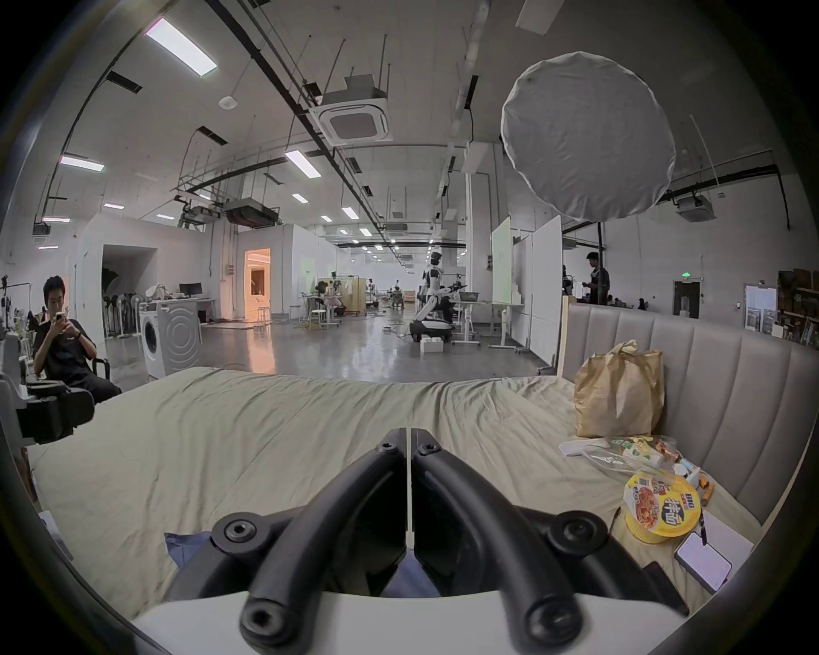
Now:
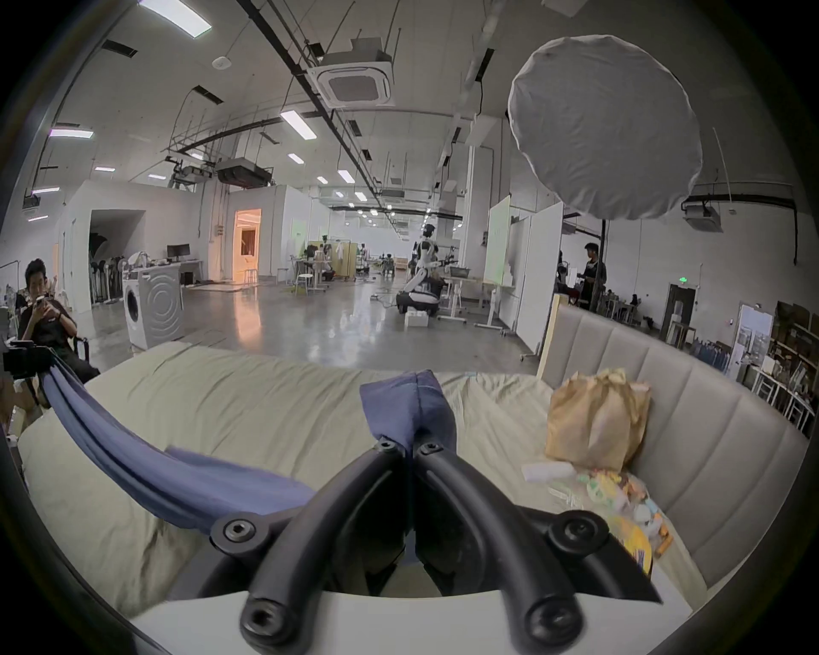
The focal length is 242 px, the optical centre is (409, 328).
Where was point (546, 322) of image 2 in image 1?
[558, 333]
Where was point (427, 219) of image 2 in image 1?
[431, 249]
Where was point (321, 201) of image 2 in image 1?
[327, 239]
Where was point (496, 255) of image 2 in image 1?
[502, 277]
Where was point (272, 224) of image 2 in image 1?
[281, 263]
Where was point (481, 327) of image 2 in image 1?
[495, 348]
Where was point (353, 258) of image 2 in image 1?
[362, 293]
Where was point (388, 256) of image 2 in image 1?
[396, 289]
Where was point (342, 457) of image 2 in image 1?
hidden
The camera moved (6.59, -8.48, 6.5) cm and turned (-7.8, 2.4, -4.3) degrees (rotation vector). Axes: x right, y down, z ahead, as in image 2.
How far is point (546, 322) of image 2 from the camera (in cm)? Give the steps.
Same point in image 1: (558, 333)
Lens distortion: too large to triangulate
Depth by eye ≈ 234.1 cm
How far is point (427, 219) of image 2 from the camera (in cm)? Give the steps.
Same point in image 1: (431, 249)
Lens distortion: small
Without the rotation = (431, 249) rotated by (7.8, -2.4, 4.3) degrees = (429, 213)
Shift in y = 213 - 219 = -6 px, too small to triangulate
Depth by eye ≈ 659.6 cm
